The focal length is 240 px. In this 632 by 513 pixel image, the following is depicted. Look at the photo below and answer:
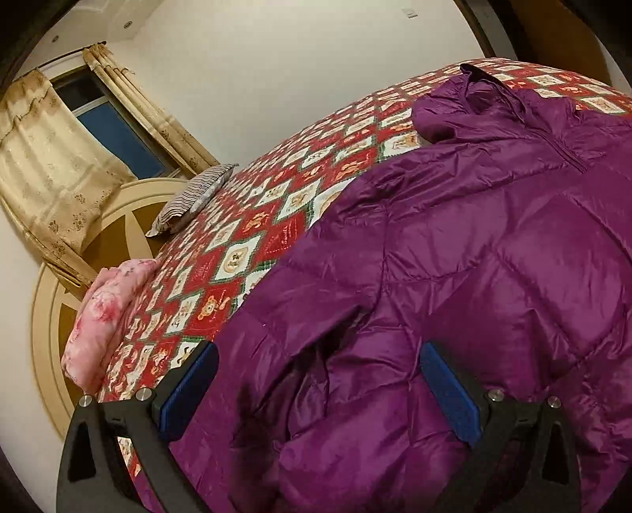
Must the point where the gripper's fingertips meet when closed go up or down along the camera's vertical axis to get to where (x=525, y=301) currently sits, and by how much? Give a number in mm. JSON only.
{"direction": "up", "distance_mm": 22}

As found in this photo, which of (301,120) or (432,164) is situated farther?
(301,120)

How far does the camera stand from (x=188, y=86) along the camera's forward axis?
1440 mm

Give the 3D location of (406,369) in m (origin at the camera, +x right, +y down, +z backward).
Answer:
(0.039, 0.044, -0.098)

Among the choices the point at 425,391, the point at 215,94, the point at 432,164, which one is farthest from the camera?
the point at 215,94

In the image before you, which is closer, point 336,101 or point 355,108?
point 355,108

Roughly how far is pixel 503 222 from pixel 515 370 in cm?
8.4

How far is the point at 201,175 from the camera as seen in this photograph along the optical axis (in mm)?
1252

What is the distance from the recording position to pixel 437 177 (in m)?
0.17

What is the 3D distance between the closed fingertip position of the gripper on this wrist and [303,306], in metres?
0.02

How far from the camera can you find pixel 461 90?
21.7 centimetres

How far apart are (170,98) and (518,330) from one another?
2.59m

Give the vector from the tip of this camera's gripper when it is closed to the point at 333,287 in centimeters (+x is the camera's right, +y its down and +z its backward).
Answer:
(0.9, -2.5, -2.0)

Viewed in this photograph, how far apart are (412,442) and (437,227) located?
0.12 metres

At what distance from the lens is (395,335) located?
0.11 m

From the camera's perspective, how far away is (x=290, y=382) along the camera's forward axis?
0.376ft

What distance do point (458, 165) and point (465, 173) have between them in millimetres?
13

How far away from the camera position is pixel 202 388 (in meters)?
0.09

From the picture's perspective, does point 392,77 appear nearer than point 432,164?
No

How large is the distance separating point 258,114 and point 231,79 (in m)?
0.42

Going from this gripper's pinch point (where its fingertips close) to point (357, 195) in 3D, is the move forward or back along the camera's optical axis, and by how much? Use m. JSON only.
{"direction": "forward", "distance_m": 0.078}

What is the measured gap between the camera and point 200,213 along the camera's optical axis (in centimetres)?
105.4

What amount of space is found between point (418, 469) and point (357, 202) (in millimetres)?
198

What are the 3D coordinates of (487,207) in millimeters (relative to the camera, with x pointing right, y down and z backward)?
(105, -40, -121)

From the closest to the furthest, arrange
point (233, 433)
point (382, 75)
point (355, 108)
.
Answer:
point (233, 433), point (355, 108), point (382, 75)

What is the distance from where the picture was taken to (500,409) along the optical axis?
0.05 metres

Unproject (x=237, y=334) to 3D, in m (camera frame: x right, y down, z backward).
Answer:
(-0.063, 0.049, -0.177)
